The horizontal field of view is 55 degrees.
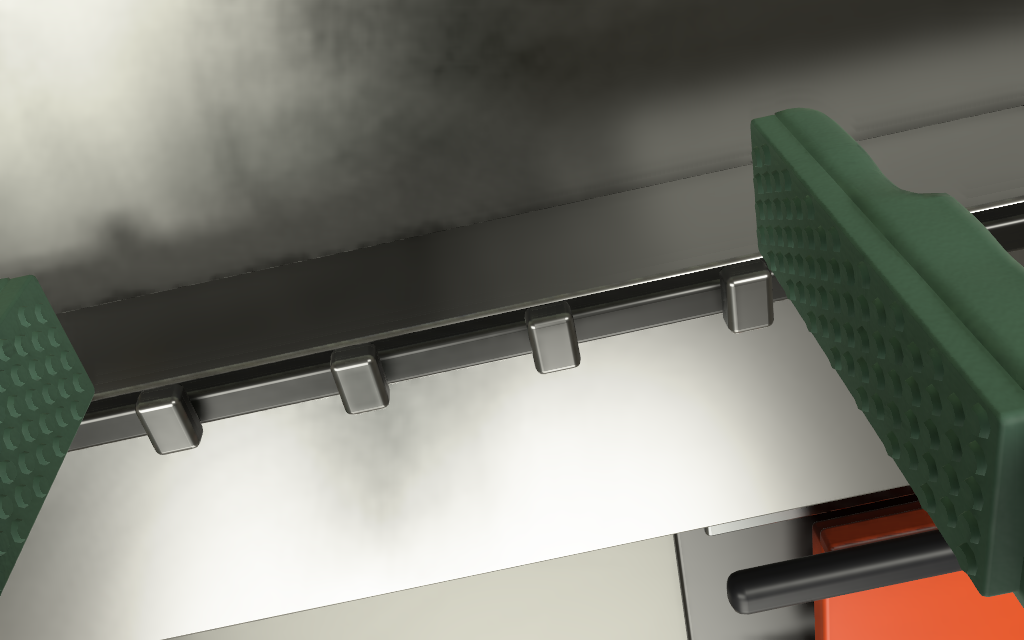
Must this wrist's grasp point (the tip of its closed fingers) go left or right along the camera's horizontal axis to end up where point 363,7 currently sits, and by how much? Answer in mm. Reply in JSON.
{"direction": "left", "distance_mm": 22}

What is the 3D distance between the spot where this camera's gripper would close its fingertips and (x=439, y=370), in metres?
0.095

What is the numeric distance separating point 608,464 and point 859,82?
0.126 m

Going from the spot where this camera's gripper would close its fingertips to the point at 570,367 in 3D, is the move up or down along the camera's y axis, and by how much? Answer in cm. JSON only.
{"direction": "down", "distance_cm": 2.0}

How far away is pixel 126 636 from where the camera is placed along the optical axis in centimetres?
28.8

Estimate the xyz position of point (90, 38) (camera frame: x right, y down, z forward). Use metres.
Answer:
(-0.105, -0.070, 0.244)

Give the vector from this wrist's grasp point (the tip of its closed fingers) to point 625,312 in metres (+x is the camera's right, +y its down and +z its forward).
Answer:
(0.043, 0.007, 0.089)

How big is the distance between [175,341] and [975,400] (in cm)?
21.6

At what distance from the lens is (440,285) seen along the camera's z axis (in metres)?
0.255

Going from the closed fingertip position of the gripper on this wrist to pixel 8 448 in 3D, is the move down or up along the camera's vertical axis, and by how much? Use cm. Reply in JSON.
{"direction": "down", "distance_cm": 2.5}

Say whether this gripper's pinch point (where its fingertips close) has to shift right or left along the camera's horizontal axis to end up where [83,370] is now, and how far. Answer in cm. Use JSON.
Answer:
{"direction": "left", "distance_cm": 5.0}

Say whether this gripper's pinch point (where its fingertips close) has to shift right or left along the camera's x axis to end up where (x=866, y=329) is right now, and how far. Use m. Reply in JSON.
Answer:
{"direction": "right", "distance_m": 0.055}

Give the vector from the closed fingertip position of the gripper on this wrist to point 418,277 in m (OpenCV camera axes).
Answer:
(-0.009, -0.003, 0.116)

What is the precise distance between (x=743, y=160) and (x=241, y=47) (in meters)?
0.141

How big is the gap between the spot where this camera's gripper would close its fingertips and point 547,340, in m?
0.086

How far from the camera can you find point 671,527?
0.286m

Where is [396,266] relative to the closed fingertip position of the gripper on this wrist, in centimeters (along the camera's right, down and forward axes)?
(-1.6, -0.6, 12.3)

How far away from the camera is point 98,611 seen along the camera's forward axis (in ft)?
0.923

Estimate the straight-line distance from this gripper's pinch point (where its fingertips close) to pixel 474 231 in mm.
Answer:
132

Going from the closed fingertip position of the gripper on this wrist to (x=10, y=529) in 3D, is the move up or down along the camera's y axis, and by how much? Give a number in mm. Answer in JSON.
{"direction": "down", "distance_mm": 35}
